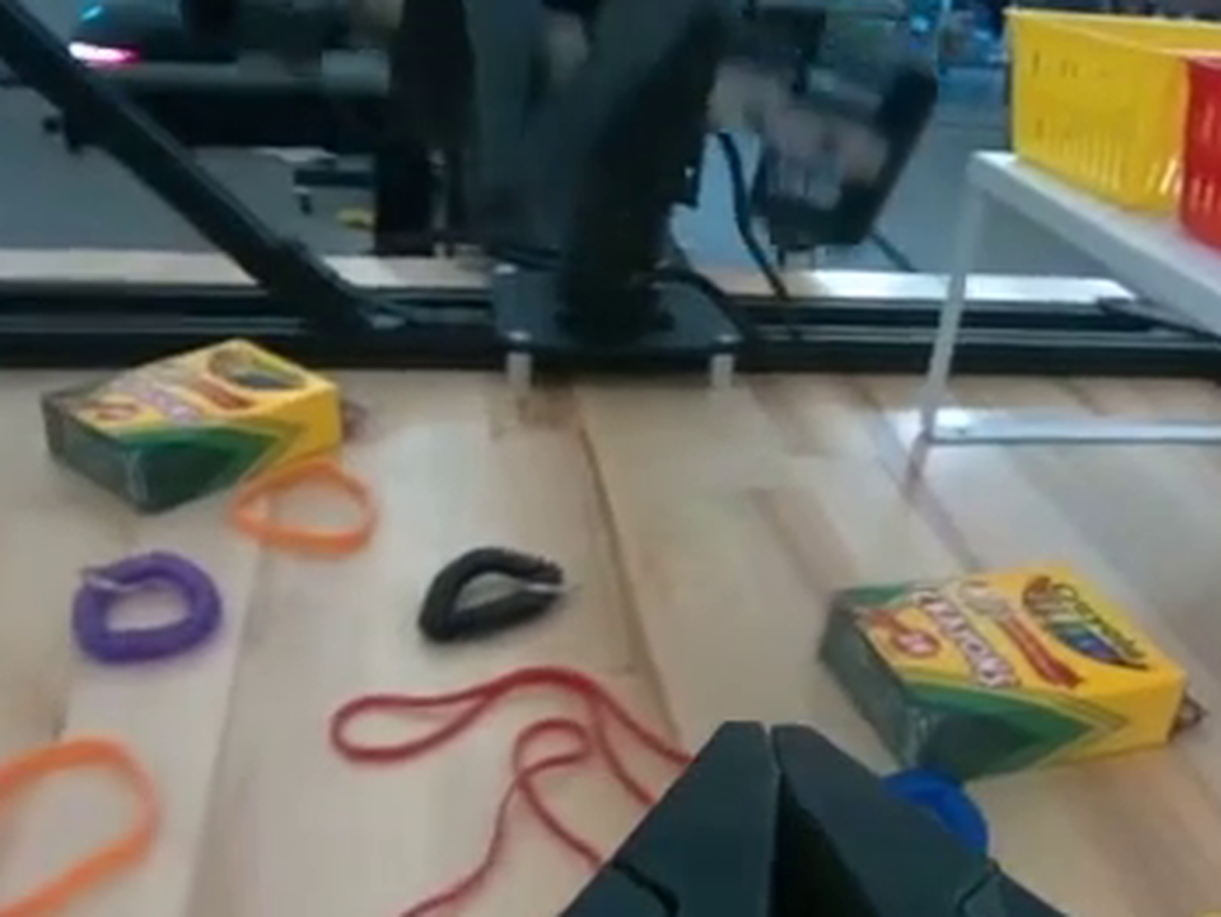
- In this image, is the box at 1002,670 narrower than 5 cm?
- no
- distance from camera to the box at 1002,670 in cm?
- 35.7 cm
